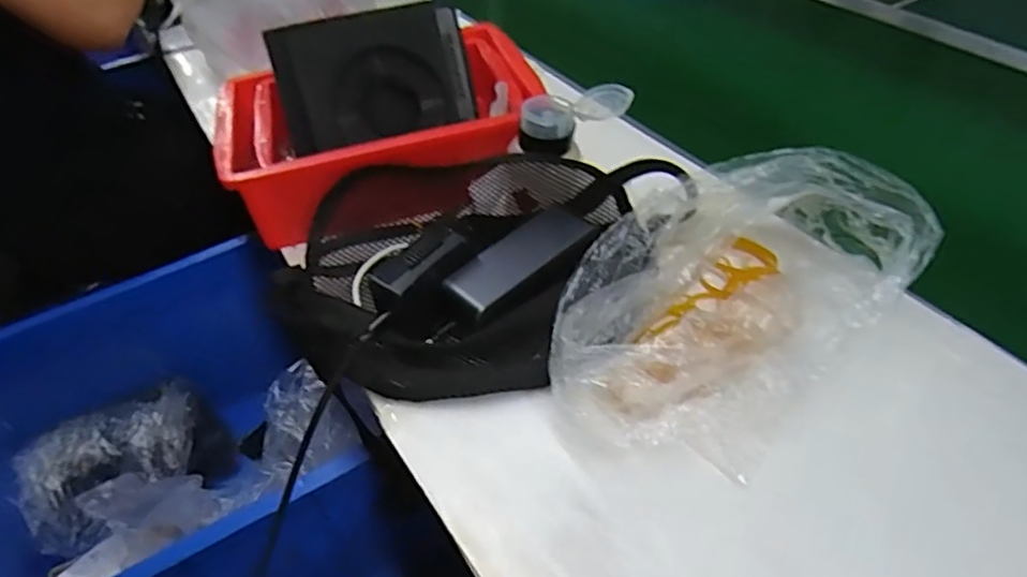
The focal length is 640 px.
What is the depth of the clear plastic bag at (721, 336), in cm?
42.7
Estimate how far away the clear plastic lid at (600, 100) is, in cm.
50.6
